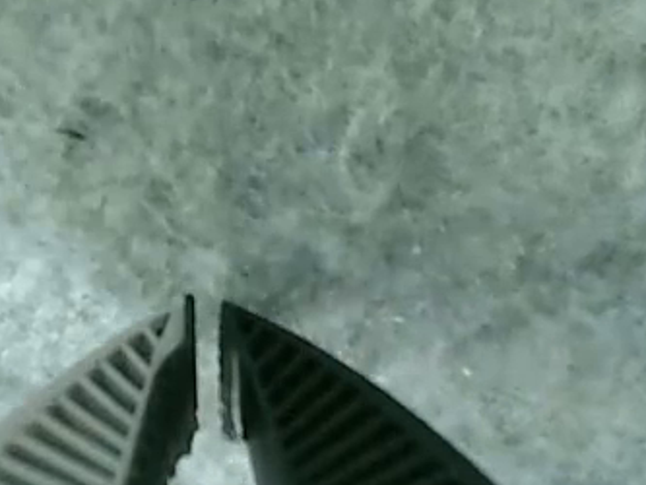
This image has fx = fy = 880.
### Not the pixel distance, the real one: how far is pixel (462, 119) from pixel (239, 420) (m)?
0.047 metres

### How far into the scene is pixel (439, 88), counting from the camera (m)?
0.104 metres

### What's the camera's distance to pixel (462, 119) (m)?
0.106 metres

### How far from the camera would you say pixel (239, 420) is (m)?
0.113 metres

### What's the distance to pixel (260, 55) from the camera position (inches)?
4.0 inches

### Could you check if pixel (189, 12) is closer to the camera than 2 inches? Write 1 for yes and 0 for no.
0

